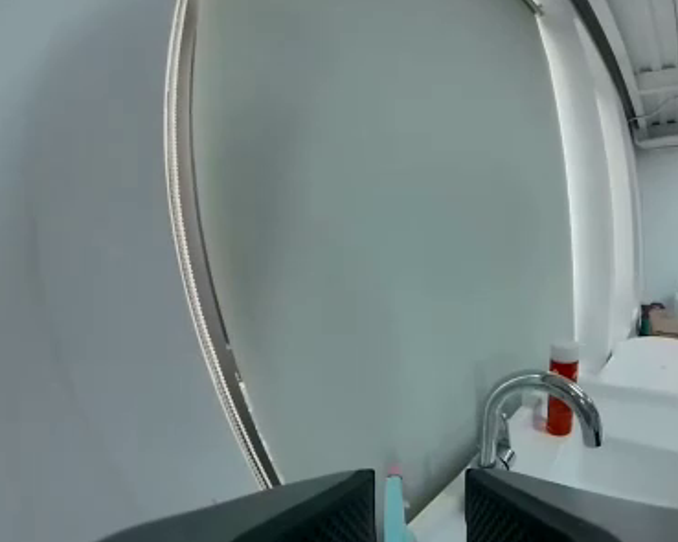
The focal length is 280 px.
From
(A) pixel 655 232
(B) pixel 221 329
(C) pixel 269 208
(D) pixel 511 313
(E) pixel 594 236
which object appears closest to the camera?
(B) pixel 221 329

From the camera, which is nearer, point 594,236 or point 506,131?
point 506,131

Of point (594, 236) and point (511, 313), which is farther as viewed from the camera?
point (594, 236)

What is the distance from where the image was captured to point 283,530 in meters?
0.051

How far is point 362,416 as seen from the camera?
42.0 centimetres

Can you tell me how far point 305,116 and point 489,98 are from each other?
61.1 cm

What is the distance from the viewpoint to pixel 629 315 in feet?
4.609

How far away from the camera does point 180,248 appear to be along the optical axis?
1.032 ft

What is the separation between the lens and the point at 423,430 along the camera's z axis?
1.577ft

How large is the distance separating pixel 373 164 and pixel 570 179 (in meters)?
1.225

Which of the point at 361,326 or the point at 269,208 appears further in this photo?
the point at 361,326

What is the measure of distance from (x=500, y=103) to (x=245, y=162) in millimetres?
798

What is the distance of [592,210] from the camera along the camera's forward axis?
0.994 metres

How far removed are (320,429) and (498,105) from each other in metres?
0.970

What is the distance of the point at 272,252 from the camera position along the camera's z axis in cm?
38.4

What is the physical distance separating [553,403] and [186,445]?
0.606 meters

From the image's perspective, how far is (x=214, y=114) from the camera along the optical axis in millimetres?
357

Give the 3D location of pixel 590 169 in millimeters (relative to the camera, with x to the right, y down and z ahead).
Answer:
(1153, -580, 993)

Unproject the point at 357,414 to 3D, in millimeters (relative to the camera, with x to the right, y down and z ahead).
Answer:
(20, 231, 416)

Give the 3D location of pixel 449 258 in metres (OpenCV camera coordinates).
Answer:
(0.227, -0.034, 0.558)

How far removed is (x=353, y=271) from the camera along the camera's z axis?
44.1cm

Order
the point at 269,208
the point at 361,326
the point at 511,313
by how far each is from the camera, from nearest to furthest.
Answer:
the point at 269,208 → the point at 361,326 → the point at 511,313

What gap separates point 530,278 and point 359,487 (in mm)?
926
